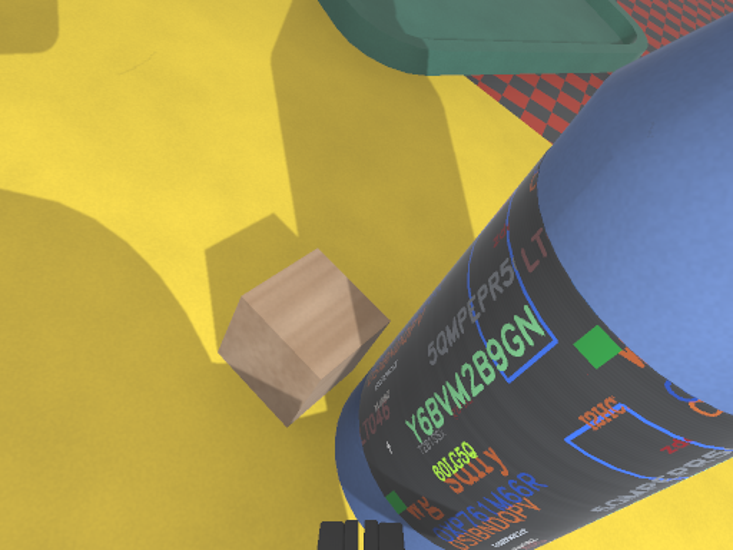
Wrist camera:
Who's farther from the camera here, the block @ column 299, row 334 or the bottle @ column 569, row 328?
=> block
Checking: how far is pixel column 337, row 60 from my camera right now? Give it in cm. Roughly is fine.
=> 23
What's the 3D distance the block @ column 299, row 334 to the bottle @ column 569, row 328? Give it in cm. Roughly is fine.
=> 6
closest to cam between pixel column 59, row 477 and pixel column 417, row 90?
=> pixel column 59, row 477
